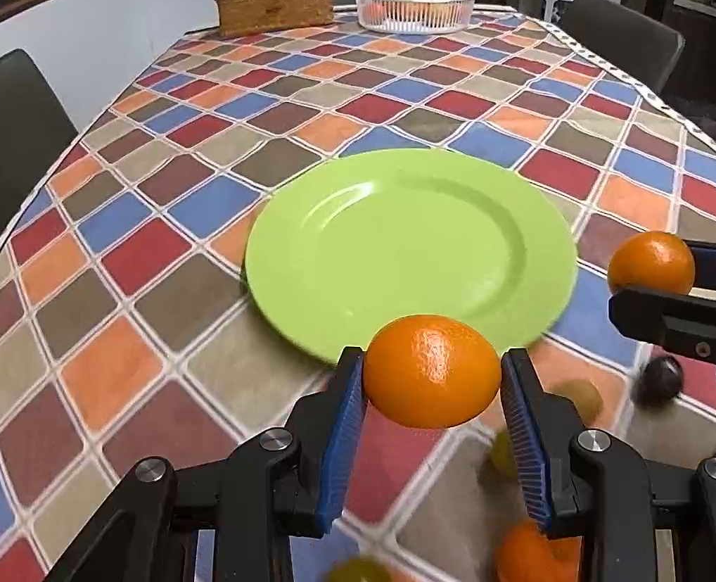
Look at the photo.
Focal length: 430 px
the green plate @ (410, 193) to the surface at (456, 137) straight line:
12.0 centimetres
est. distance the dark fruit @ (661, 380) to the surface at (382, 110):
39.7 centimetres
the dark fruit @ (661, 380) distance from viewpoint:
18.7 centimetres
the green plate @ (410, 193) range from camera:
33.3 centimetres
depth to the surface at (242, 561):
5.6 centimetres
